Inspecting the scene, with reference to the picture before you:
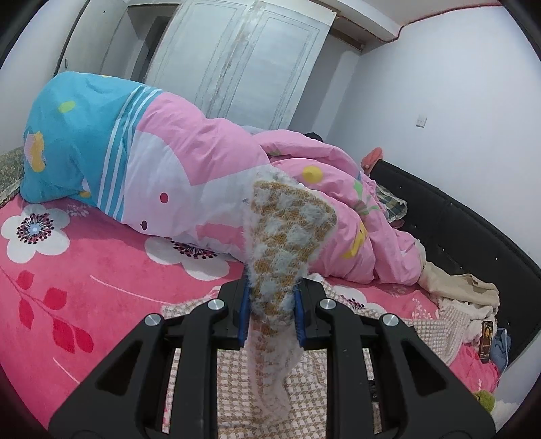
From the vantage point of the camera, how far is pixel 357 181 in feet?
1.855

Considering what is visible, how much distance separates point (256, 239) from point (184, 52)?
2379 millimetres

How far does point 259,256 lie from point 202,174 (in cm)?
30.3

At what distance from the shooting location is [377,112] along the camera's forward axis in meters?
1.714

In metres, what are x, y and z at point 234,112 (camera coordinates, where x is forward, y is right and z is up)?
(1.895, -0.372, 1.040)

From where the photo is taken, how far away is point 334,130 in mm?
2579

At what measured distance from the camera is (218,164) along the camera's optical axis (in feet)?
1.197

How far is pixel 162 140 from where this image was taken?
34.5 cm

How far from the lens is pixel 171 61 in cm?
152.8

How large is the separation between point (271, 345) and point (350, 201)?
495 millimetres

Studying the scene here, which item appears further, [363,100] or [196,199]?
[363,100]

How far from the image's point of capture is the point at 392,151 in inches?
57.57

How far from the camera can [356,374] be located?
0.043 meters

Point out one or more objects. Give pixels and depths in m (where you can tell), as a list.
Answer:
- pink flowered bed (84, 269)
- heaped pink-and-blue quilt (162, 162): 0.346 m
- sweater (287, 233): 0.095 m

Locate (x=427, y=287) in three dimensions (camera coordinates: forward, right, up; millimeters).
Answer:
(592, 596, -275)

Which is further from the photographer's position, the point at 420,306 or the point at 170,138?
the point at 420,306

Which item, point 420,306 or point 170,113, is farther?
point 420,306

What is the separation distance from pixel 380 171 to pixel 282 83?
1.293 meters
